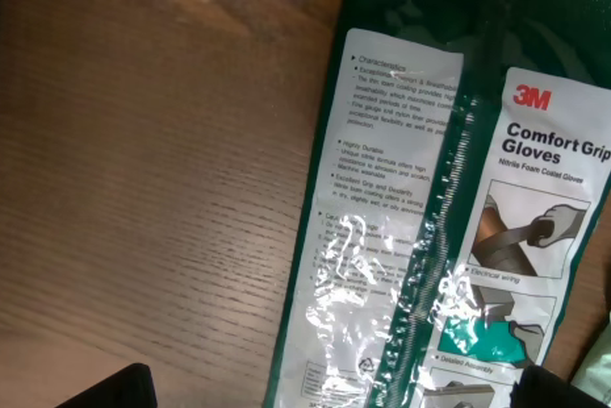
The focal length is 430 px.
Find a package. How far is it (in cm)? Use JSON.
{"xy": [489, 94], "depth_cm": 17.8}
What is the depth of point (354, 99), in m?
0.18
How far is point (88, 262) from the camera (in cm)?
22.3
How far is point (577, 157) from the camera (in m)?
0.18
